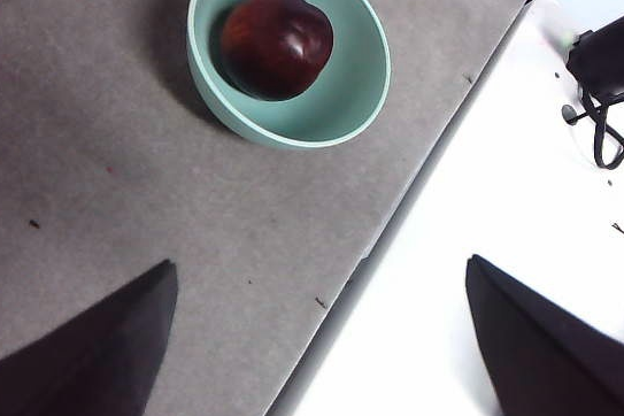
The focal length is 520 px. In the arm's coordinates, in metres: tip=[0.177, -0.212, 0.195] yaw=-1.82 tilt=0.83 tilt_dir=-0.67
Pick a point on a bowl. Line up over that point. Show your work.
Bowl: at (344, 116)
Spot straight below the gripper: (189, 320)
Error right in the image ≈ 0.075 m
Error up in the image ≈ 0.115 m
Image right, in the arm's axes = (cos(yaw), sin(yaw)) = (cos(-1.82), sin(-1.82)) = (-0.247, -0.969)
Image up, in the arm's axes = (-sin(yaw), cos(yaw)) = (0.969, -0.247)
Move = error right * image right + error up * image up = 0.075 * (-0.247, -0.969) + 0.115 * (0.969, -0.247) = (0.093, -0.101) m
Target = tip + move = (0.177, -0.212) + (0.093, -0.101) = (0.270, -0.313) m
Length of the move = sqrt(0.093^2 + (-0.101)^2) = 0.137 m
Lined up to begin with (within 0.02 m)? 0.137 >= 0.02, so no
